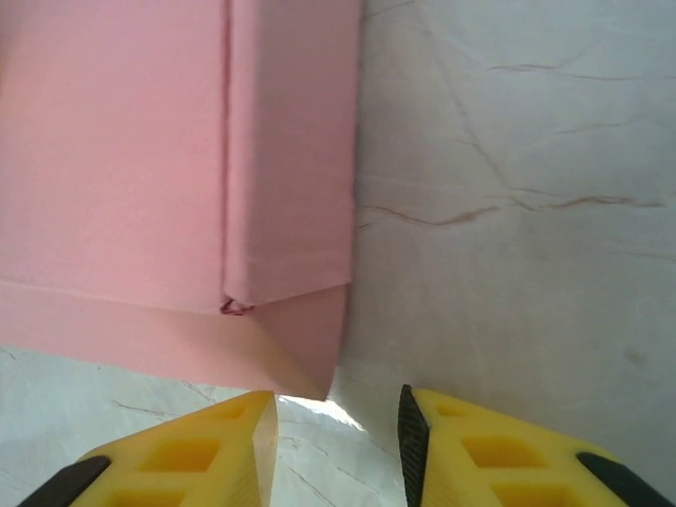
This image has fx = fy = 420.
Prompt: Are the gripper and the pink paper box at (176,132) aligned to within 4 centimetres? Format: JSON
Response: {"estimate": false}

